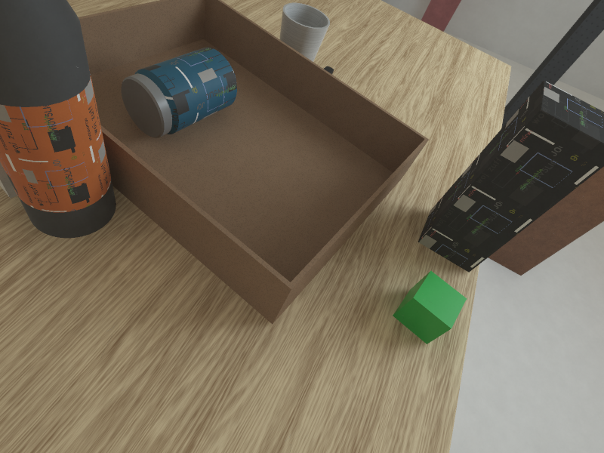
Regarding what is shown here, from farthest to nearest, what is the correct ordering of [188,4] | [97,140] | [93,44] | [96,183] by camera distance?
1. [188,4]
2. [93,44]
3. [96,183]
4. [97,140]

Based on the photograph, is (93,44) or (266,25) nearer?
(93,44)

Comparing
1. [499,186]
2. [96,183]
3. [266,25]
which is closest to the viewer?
[96,183]

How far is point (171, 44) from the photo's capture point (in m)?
0.56

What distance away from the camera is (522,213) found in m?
0.38

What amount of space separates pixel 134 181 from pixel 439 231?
342 millimetres

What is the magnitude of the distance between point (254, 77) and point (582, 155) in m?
0.45

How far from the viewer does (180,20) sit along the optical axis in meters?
0.54

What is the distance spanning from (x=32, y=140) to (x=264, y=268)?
0.618 ft

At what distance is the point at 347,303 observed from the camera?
38.9cm

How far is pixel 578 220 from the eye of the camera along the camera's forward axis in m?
1.44

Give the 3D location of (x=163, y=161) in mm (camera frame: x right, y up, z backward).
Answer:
(-162, 77, -431)

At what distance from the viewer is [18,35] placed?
20.6cm

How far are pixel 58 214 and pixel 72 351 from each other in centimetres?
11.7

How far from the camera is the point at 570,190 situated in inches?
13.42

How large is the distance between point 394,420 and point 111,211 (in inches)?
13.17

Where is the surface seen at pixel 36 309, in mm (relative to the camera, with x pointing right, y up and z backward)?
(-220, -69, -305)

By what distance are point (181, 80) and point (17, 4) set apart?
21.8 cm

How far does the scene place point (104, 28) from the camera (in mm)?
459

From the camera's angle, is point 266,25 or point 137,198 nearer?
point 137,198

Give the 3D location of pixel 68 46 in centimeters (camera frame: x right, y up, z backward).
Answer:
(-14.5, 11.2, -22.9)

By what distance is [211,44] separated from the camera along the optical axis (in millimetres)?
602

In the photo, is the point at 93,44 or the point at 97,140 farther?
the point at 93,44
